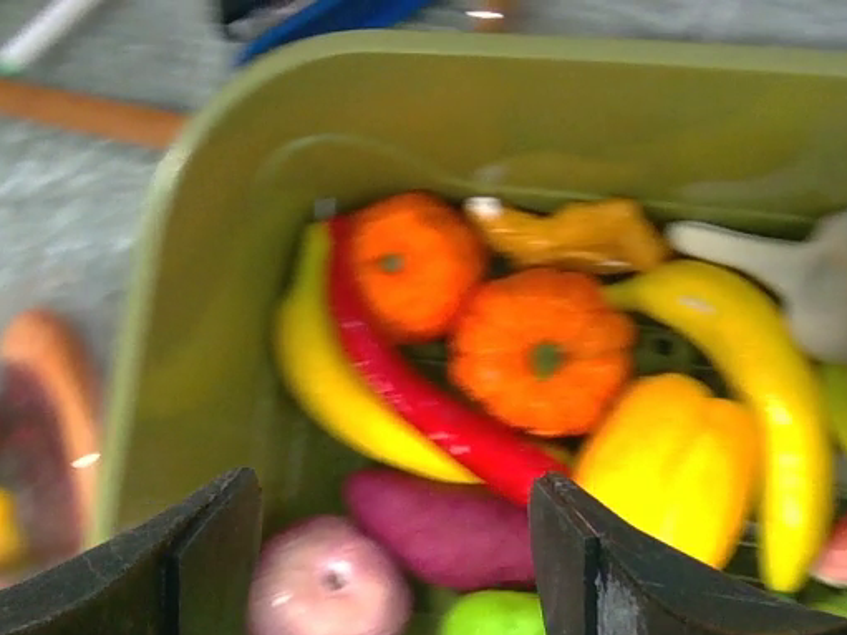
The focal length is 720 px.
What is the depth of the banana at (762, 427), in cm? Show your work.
True size ~ 13.6 cm
Edges: (673, 263), (824, 541)
Size in pixels = sqrt((824 - 673)**2 + (541 - 263)**2) = 316 px
Depth = focal length * true size / size in pixels = 720 * 13.6 / 316 = 31.0 cm
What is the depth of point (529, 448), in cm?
30.9
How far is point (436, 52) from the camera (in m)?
0.228
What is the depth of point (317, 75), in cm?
24.1
